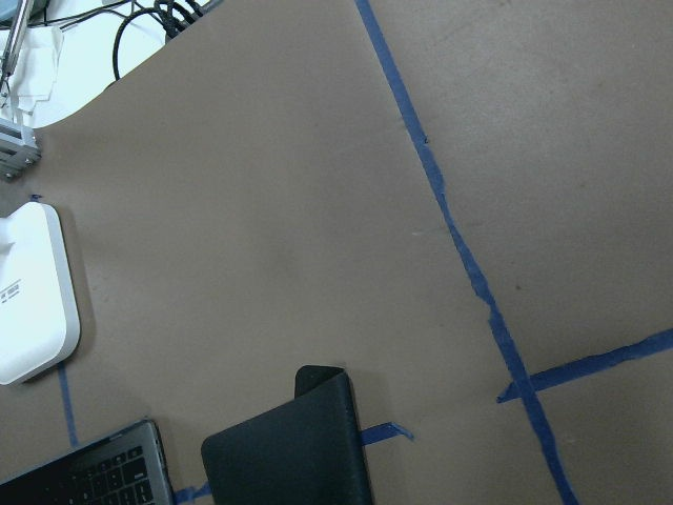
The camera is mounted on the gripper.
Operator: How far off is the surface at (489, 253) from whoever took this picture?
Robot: 0.321m
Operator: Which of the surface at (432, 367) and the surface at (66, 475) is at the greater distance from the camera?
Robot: the surface at (66, 475)
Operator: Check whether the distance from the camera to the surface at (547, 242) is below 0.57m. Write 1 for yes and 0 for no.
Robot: 1
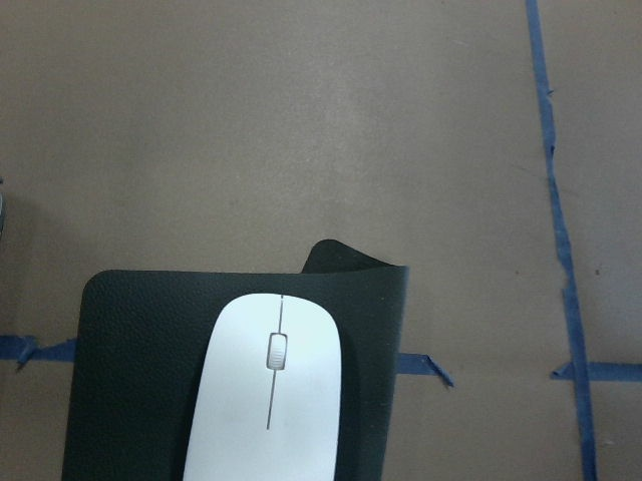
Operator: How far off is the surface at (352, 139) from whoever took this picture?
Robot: 0.264m
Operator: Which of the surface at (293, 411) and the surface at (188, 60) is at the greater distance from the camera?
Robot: the surface at (188, 60)
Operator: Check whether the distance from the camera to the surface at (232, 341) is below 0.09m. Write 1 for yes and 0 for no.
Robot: 0
